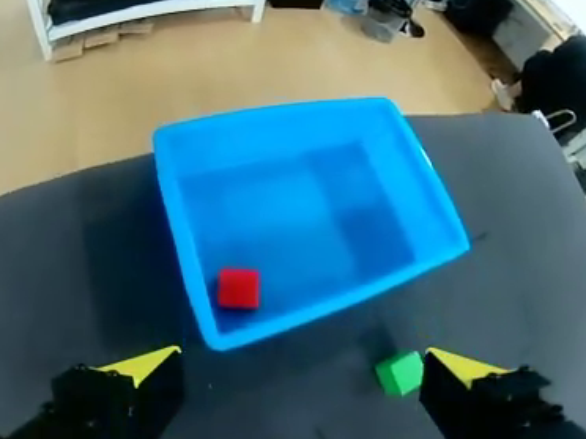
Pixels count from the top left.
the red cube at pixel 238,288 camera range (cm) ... 24
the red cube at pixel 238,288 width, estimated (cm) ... 3
